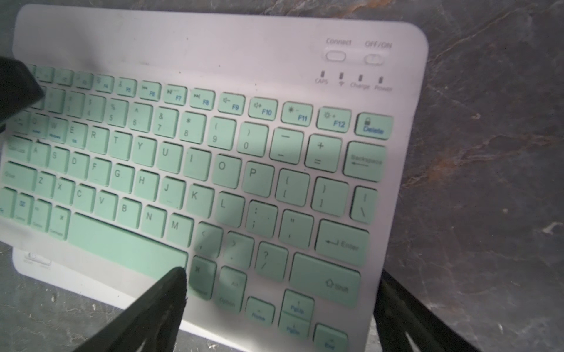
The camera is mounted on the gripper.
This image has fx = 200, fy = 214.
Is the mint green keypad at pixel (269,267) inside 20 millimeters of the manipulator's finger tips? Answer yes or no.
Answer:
yes
